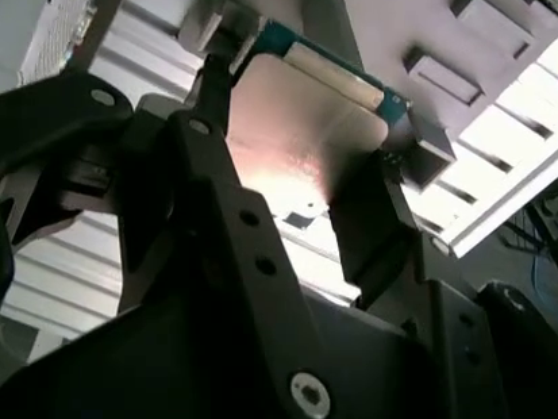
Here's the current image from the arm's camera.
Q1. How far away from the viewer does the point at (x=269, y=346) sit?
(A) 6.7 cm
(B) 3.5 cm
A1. A

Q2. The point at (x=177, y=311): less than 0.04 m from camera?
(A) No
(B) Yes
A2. A

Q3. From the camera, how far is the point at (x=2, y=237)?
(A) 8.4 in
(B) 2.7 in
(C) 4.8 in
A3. B

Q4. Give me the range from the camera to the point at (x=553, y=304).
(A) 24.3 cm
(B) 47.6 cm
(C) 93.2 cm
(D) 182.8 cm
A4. D

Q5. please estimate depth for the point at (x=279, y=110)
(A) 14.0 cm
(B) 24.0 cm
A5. A

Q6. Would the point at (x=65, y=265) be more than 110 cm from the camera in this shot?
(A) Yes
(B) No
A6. B

